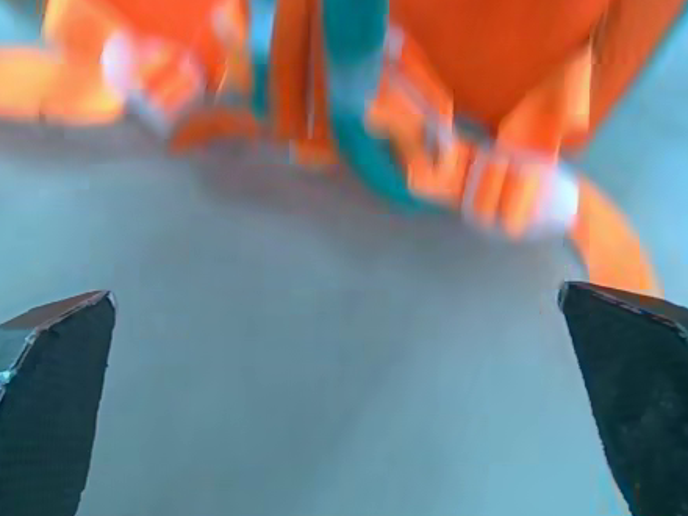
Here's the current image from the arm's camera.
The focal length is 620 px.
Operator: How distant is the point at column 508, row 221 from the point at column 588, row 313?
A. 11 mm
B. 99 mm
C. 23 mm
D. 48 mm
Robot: B
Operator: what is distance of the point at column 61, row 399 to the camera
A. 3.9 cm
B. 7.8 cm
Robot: B
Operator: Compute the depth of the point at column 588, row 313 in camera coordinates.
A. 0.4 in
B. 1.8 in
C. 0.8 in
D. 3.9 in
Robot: D
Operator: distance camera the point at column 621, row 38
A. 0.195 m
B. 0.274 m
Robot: A
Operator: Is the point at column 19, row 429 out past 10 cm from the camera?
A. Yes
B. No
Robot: B
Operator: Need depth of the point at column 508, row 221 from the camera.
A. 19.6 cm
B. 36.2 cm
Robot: A
